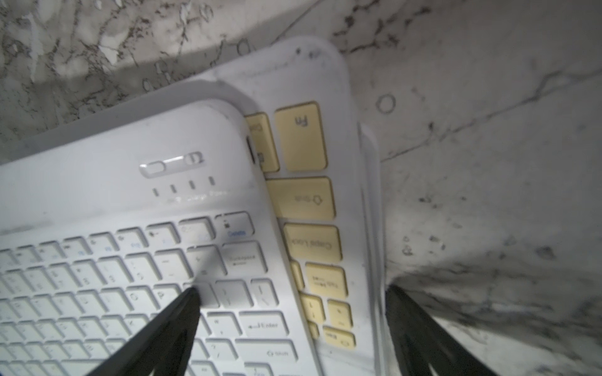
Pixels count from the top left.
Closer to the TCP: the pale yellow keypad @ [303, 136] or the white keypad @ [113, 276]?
the pale yellow keypad

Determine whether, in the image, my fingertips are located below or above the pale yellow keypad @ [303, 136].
below

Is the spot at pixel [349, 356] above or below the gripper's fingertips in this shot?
below

